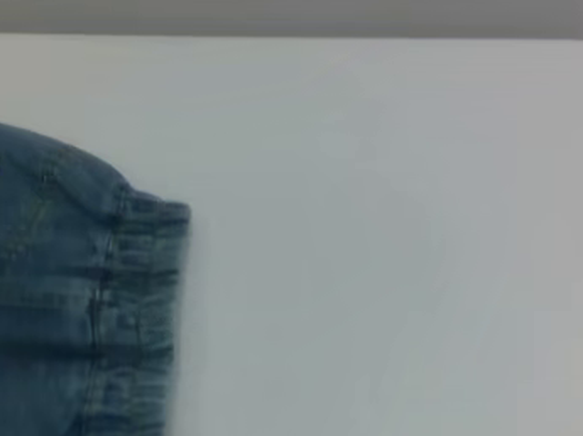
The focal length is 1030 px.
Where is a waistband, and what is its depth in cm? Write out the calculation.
Position in the image: (125, 370)
Edges: (94, 364), (170, 371)
Size in the image = sqrt((170 - 94)**2 + (371 - 364)**2) = 76 px
Physical size ~ 4.0 cm
Distance from the camera = focal length * physical size / size in the image = 1030 * 4.0 / 76 = 54.2 cm
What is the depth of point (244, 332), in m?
0.555
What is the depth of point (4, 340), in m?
0.534
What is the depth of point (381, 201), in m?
0.621
